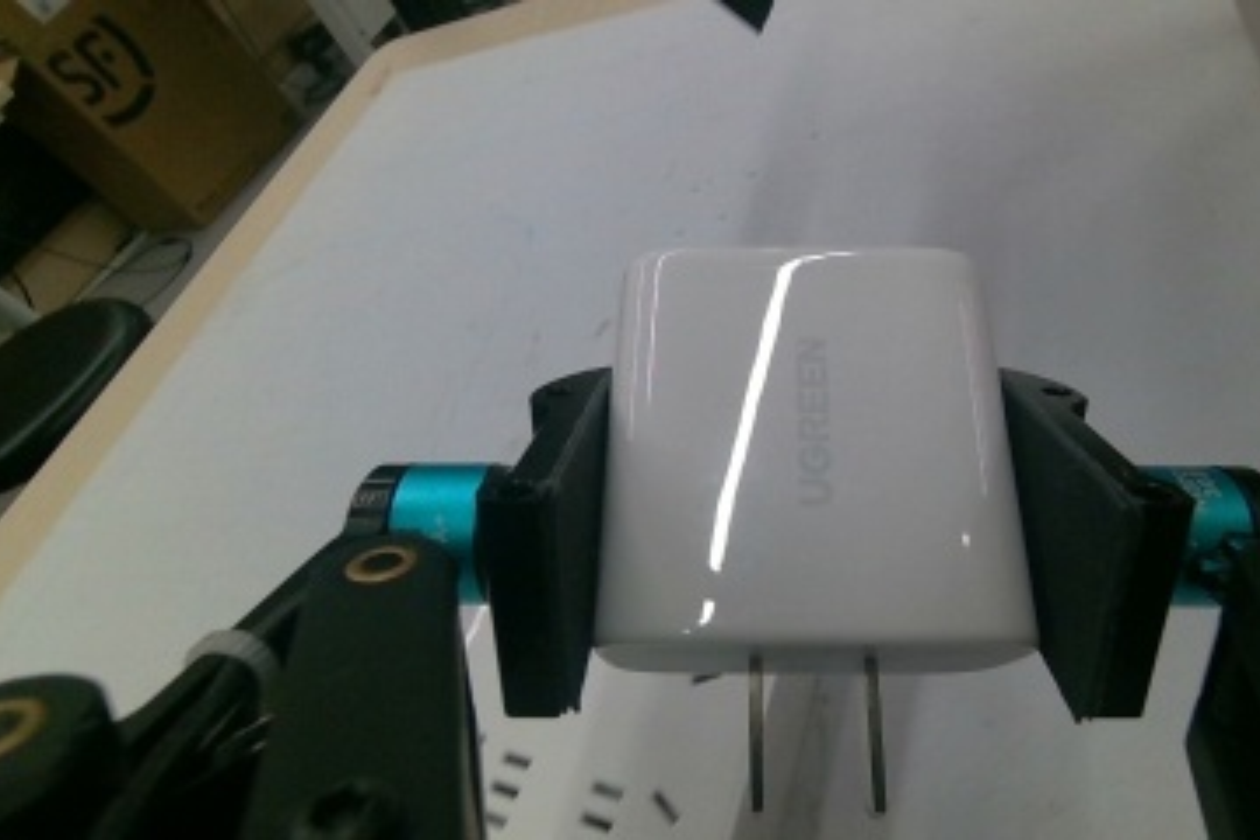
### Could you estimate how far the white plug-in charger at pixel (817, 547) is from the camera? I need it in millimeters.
Depth: 88 mm.

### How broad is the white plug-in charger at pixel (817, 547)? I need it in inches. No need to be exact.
I'd estimate 2 in.

